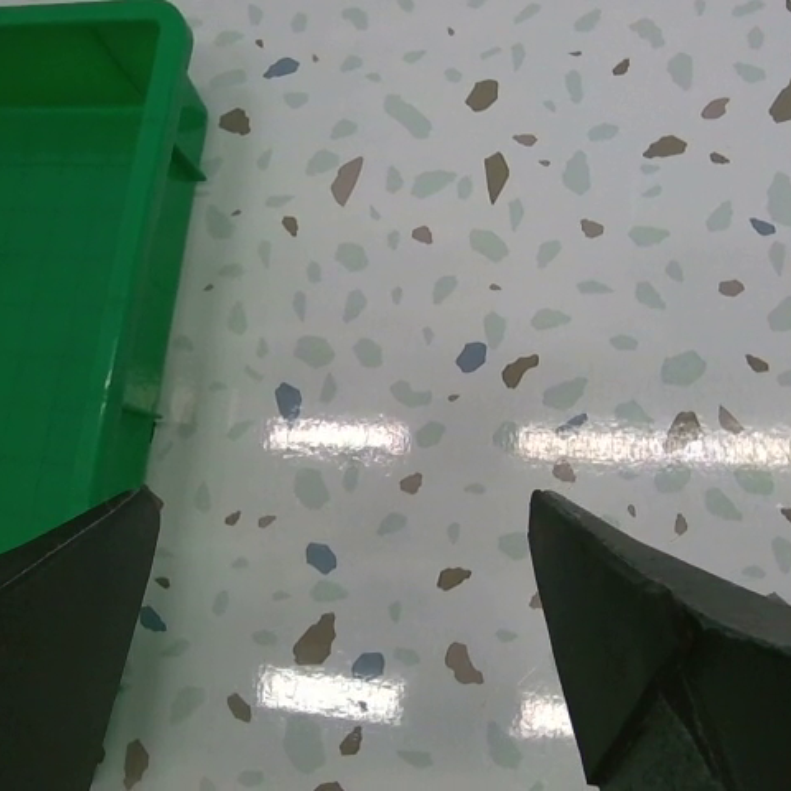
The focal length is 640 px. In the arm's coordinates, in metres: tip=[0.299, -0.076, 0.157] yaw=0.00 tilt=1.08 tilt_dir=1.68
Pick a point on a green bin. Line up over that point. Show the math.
Green bin: pixel (22, 144)
Where the gripper would land: (416, 528)
Offset right in the picture ≈ -0.221 m
Offset up in the picture ≈ 0.217 m
Picture right, in the arm's axes = (cos(yaw), sin(yaw)) = (cos(0.00), sin(0.00)) = (1.000, 0.000)
Picture up, in the arm's axes = (-sin(yaw), cos(yaw)) = (0.000, 1.000)
Move = offset right · picture right + offset up · picture up = -0.221 · (1.000, 0.000) + 0.217 · (0.000, 1.000) = (-0.221, 0.217) m
Target = tip + move = (0.299, -0.076) + (-0.221, 0.217) = (0.078, 0.141) m
Length of the move = √((-0.221)² + 0.217²) = 0.310 m
Lined up to begin with (within 0.02 m)? 0.310 ≥ 0.02, so no
